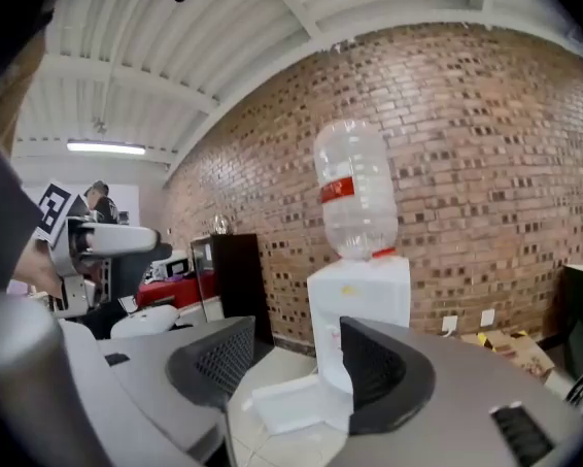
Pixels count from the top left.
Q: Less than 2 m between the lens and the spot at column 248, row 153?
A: yes
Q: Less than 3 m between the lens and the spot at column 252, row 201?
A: yes
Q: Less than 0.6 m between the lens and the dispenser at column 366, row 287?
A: yes
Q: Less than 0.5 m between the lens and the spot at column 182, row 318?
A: no
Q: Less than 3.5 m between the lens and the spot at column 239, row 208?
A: yes
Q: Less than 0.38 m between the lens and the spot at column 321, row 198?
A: no
